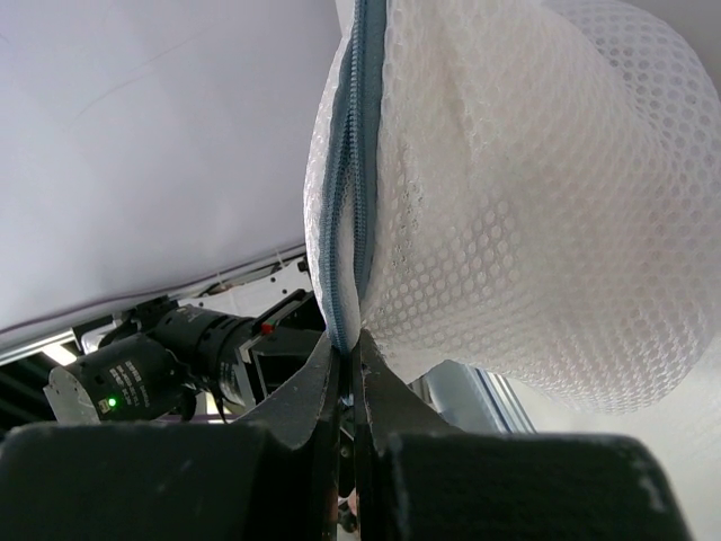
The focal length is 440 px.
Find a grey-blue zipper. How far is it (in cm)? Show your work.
Location: (352, 162)
Edges: (326, 174), (377, 177)
Apparent size = √((377 - 326)² + (177 - 174)²) = 51 px
Actual size ≈ 1.3 cm
Depth = focal length · actual size / apparent size = 440 · 1.3 / 51 = 11.2 cm
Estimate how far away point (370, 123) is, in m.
0.106
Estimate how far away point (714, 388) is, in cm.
16.4
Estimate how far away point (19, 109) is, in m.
0.617
